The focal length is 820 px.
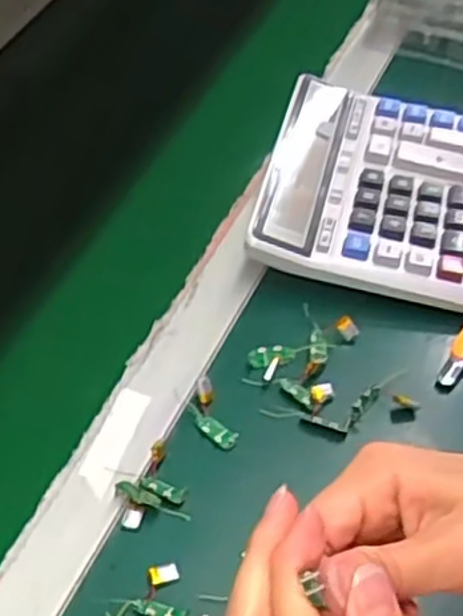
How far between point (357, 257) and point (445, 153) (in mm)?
115

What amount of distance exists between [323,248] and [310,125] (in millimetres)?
117

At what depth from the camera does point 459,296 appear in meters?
0.529

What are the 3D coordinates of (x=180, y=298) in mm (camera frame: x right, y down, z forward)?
(-35, -6, 554)

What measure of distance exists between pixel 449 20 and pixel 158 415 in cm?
41.9

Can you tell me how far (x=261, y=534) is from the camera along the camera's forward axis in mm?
268

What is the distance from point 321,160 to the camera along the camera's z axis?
590mm

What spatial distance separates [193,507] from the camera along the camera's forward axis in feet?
1.449

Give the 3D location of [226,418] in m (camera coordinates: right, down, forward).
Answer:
(-0.003, 0.066, 0.484)

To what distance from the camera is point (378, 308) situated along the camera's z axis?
53.5cm

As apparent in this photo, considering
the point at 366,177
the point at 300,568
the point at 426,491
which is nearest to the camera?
the point at 300,568

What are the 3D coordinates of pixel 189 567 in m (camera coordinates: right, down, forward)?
(-0.022, 0.137, 0.420)

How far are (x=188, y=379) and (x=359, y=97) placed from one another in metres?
0.264

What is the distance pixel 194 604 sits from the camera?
406mm

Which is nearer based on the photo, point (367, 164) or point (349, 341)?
point (349, 341)

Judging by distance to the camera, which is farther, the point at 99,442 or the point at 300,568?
the point at 99,442

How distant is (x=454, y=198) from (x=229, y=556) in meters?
0.295

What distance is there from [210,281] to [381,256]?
0.113m

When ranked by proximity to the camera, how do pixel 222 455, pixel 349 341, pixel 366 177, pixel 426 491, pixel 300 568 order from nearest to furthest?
pixel 300 568 < pixel 426 491 < pixel 222 455 < pixel 349 341 < pixel 366 177

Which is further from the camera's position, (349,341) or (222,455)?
(349,341)

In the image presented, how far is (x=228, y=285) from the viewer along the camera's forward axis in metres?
0.550

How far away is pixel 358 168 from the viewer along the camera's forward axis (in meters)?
0.582

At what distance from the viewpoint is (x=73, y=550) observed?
43.0 centimetres
